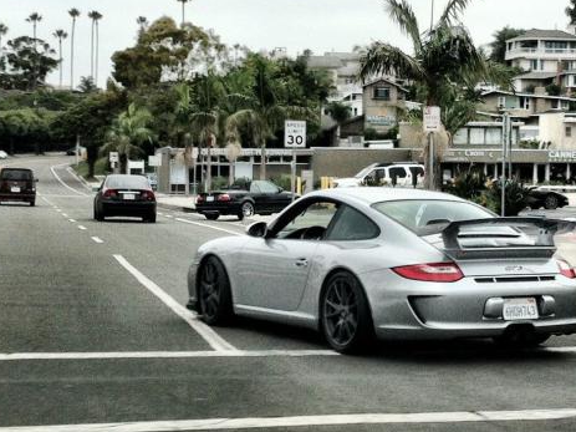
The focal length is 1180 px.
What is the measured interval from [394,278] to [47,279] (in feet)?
28.2

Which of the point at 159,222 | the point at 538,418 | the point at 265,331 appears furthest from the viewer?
the point at 159,222

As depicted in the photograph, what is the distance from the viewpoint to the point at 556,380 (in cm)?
884

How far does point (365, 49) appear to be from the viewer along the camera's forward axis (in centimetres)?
3137

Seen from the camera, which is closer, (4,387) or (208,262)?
(4,387)

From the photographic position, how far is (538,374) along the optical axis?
9133 mm

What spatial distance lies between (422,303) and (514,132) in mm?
68350

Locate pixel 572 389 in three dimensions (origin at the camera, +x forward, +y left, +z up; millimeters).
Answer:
(8453, -2048, -1243)

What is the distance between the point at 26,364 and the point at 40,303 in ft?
14.9

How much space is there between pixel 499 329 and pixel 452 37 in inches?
894

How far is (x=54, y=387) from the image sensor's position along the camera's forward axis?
328 inches

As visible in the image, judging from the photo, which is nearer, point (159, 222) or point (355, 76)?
point (355, 76)

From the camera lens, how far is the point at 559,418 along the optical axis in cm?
731

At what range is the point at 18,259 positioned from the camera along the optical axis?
2047 cm

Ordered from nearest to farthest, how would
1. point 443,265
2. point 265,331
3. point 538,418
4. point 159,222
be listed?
point 538,418, point 443,265, point 265,331, point 159,222

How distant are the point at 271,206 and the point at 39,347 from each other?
32.9 m

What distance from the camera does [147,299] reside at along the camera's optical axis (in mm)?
14498

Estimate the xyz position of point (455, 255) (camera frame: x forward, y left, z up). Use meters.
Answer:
(9.54, -1.36, -0.32)

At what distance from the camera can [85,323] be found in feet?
39.8

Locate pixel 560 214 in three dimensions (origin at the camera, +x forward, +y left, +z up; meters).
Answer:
(44.26, -10.25, 0.05)

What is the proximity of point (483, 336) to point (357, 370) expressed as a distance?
1.16m

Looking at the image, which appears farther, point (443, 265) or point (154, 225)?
point (154, 225)

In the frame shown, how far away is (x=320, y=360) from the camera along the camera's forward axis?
9.61 metres
